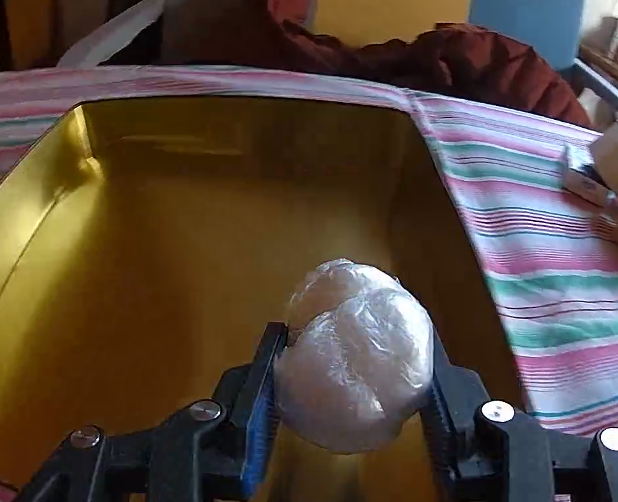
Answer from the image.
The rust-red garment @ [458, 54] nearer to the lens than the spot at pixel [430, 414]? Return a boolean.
false
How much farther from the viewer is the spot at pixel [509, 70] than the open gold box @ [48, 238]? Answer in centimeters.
approximately 34.6 cm
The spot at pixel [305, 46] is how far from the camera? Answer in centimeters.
approximately 64.1 cm
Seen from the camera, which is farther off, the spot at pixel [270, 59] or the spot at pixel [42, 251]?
the spot at pixel [270, 59]
